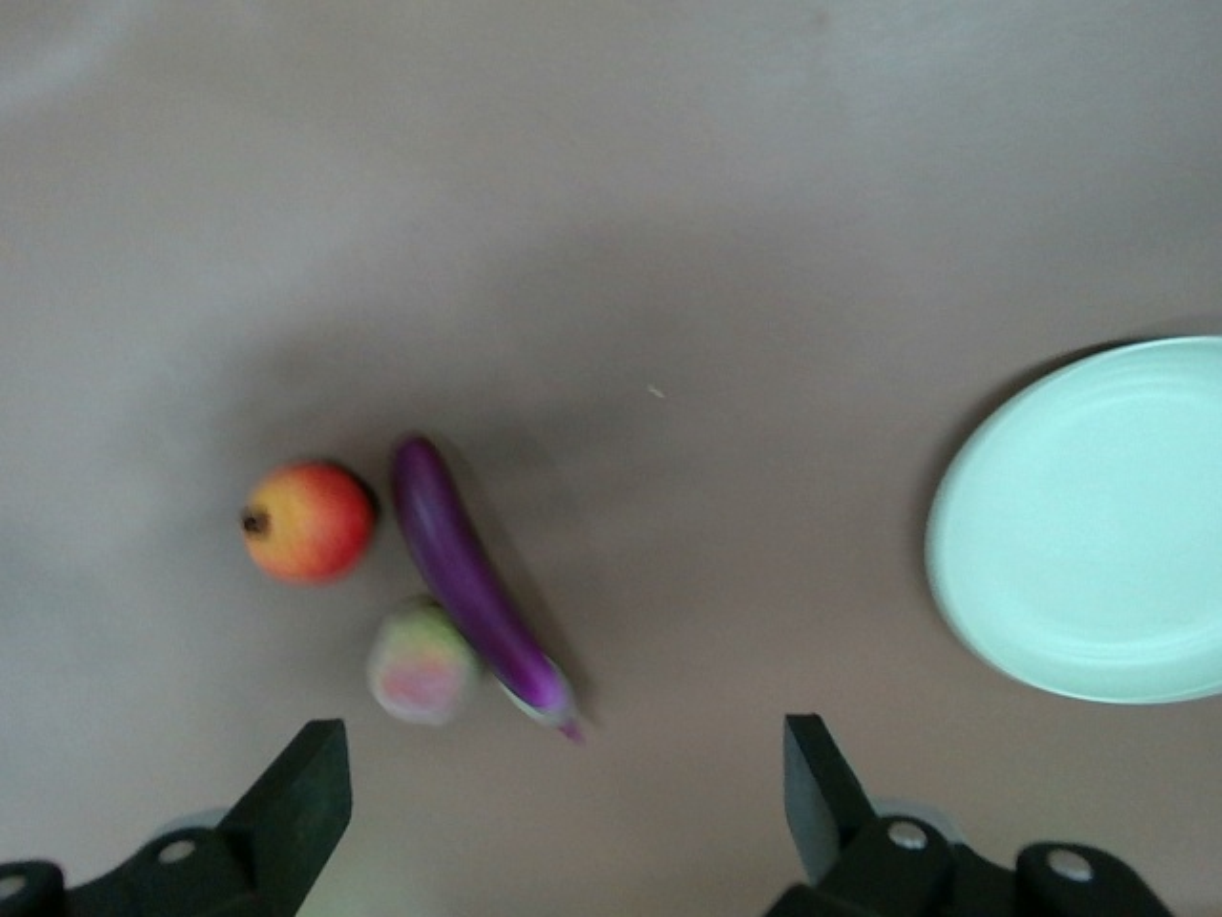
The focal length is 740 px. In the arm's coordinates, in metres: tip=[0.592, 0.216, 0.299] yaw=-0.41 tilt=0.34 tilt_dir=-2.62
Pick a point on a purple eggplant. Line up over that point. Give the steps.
Purple eggplant: at (443, 543)
Where the gripper would land: (696, 371)
Offset right in the image ≈ -0.155 m
Offset up in the image ≈ -0.109 m
Image right, in the arm's axes = (cos(yaw), sin(yaw)) = (cos(-0.41), sin(-0.41)) = (0.917, -0.399)
Image up, in the arm's axes = (-sin(yaw), cos(yaw)) = (0.399, 0.917)
Move = offset right × image right + offset up × image up = -0.155 × (0.917, -0.399) + (-0.109) × (0.399, 0.917) = (-0.186, -0.038) m
New position = tip + move = (0.592, 0.216) + (-0.186, -0.038) = (0.406, 0.178) m
Length of the move = √((-0.186)² + (-0.038)²) = 0.190 m
Already lined up (within 0.02 m)? 0.190 ≥ 0.02, so no
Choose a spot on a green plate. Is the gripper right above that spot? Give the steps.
Green plate: at (1075, 539)
Where the gripper would land: (696, 371)
Offset right in the image ≈ 0.227 m
Offset up in the image ≈ -0.090 m
Image right, in the arm's axes = (cos(yaw), sin(yaw)) = (cos(-0.41), sin(-0.41)) = (0.917, -0.399)
Image up, in the arm's axes = (-sin(yaw), cos(yaw)) = (0.399, 0.917)
Move = offset right × image right + offset up × image up = 0.227 × (0.917, -0.399) + (-0.090) × (0.399, 0.917) = (0.172, -0.173) m
New position = tip + move = (0.592, 0.216) + (0.172, -0.173) = (0.764, 0.043) m
Length of the move = √(0.172² + (-0.173)²) = 0.244 m
Lined up (within 0.02 m)? 0.244 ≥ 0.02, so no
